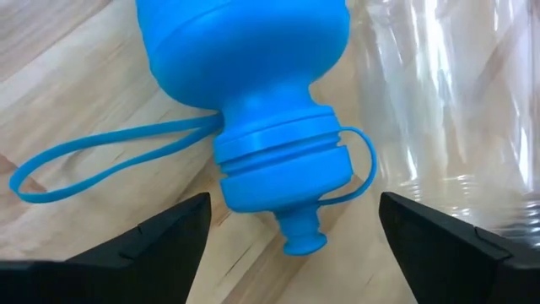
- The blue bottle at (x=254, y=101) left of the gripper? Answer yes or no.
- yes
